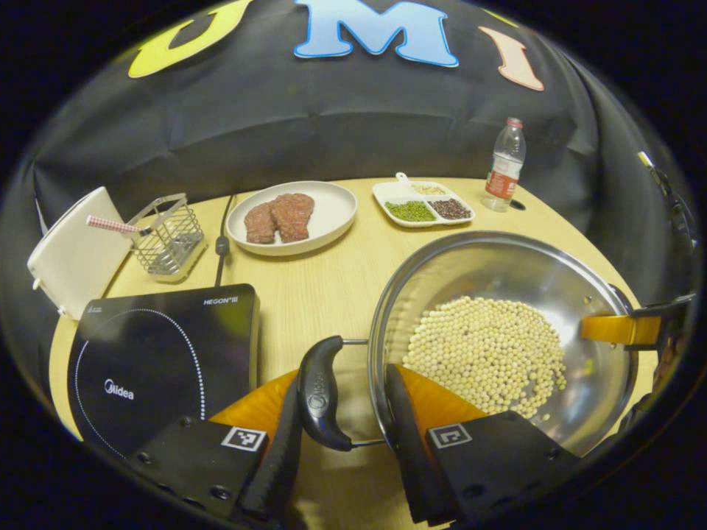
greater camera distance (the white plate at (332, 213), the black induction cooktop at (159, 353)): the white plate
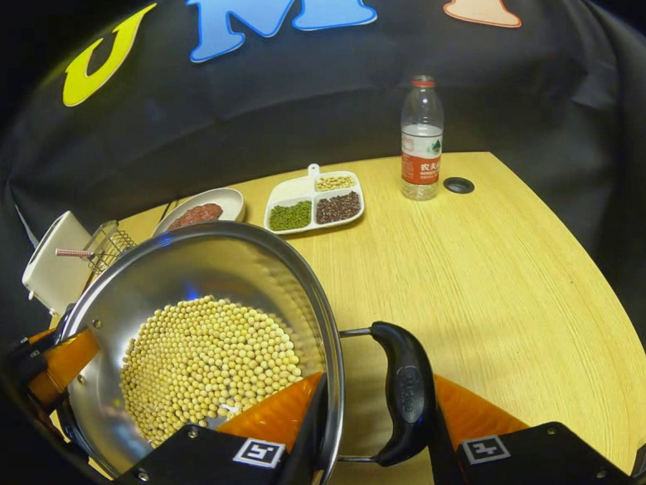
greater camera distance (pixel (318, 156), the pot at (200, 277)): pixel (318, 156)
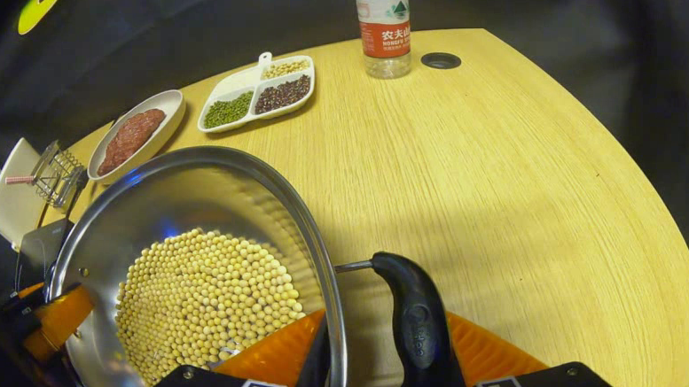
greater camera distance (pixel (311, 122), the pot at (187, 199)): pixel (311, 122)
